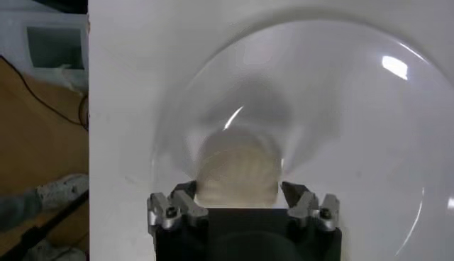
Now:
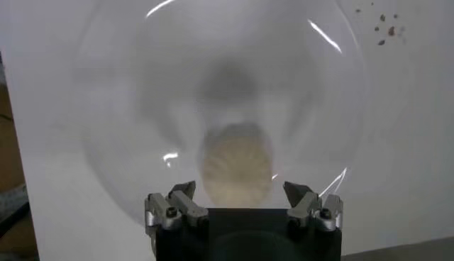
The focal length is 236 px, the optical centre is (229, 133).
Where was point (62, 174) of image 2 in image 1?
[126, 225]
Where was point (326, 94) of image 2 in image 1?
[424, 183]
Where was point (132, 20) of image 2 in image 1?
[223, 81]
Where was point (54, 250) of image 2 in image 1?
out of view
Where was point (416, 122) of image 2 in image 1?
out of view
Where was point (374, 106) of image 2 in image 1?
out of view
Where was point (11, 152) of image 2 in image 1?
[60, 147]
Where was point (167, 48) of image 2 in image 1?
[253, 113]
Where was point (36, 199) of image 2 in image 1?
[97, 247]
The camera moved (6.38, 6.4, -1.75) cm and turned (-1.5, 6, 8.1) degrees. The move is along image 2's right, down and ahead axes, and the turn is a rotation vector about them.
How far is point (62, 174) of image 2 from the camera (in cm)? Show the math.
Match in image 1: (126, 225)
Lens distortion: small
Without the rotation = (126, 225) rotated by (1.5, -6, -8.1) degrees = (111, 238)
Shift in y = 238 - 174 = 64 px
Pixels from centre = 238 - 133 = 105 px
Depth = (focal length × move down - pixels from centre × move ahead) / shift = (236 × 6.4 - 105 × (-1.75)) / 64 = (1510.4 - (-183.75)) / 64 = 1694.15 / 64 = 26.5 cm
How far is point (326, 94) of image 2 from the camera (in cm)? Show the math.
Match in image 1: (424, 183)
Lens distortion: small
Without the rotation = (424, 183) rotated by (1.5, -6, -8.1) degrees = (389, 149)
Shift in x = 389 - 326 = 63 px
Pixels from centre = 389 - 229 = 160 px
Depth = (focal length × move right - pixels from centre × move ahead) / shift = (236 × 6.38 - 160 × (-1.75)) / 63 = (1505.68 - (-280)) / 63 = 1785.68 / 63 = 28.3 cm
